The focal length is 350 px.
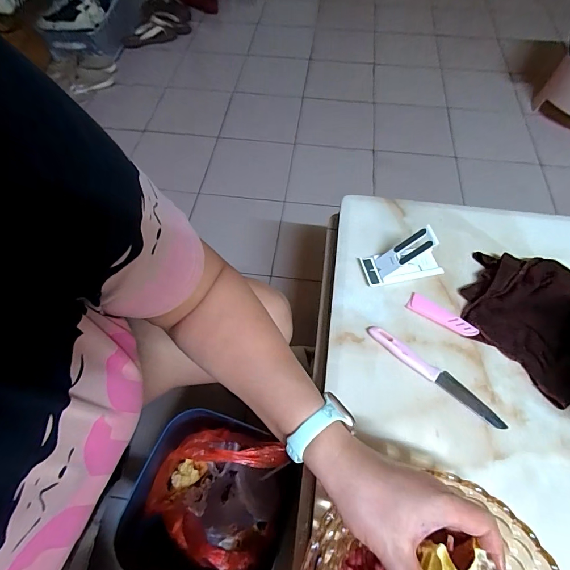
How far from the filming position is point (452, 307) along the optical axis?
1.670 feet

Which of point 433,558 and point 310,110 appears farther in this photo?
point 310,110

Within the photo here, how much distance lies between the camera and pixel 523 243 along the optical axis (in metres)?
0.564

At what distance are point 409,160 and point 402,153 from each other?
0.122 ft

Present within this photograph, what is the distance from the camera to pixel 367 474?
270mm

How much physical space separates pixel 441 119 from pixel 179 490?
1544 mm

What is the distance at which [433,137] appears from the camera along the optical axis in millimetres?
1372

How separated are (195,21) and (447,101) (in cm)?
122.7

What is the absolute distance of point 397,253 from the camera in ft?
1.690

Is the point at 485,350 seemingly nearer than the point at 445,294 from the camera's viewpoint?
Yes

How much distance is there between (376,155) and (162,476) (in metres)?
1.247

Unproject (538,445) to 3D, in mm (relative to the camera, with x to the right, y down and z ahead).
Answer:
(303, 192, 418)

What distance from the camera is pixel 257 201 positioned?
1.165 metres

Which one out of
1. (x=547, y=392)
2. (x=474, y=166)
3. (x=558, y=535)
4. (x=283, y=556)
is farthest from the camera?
(x=474, y=166)

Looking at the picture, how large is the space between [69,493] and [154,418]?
57.4cm

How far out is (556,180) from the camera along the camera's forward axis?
1241 millimetres

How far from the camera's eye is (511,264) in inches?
20.38

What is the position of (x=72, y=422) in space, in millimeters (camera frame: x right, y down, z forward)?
(-144, 93, 238)

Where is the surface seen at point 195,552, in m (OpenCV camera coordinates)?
(-0.120, 0.357, 0.468)

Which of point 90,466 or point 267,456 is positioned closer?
point 90,466

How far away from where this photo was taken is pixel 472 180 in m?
1.334

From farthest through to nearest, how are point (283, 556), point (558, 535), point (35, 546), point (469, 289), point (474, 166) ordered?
point (474, 166)
point (283, 556)
point (469, 289)
point (558, 535)
point (35, 546)

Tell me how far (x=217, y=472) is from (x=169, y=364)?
11.13 inches
